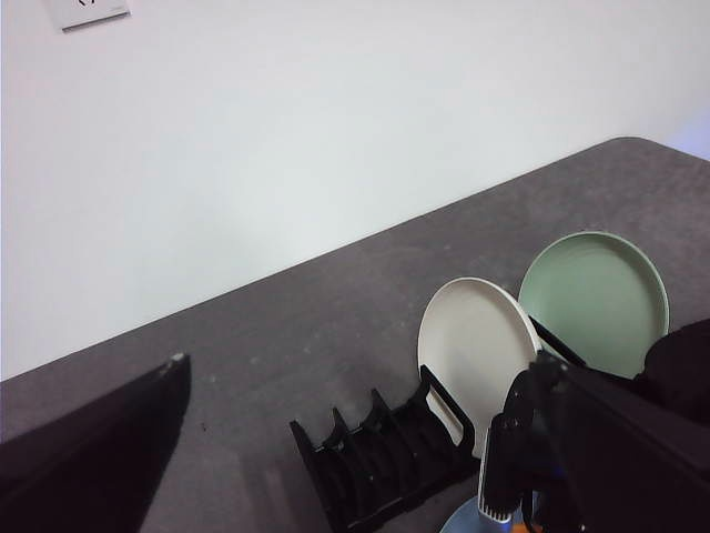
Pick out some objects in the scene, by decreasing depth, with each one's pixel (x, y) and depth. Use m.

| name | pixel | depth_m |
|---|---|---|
| green plate | [600, 294] | 0.616 |
| white plate | [475, 338] | 0.589 |
| black dish rack | [363, 476] | 0.569 |

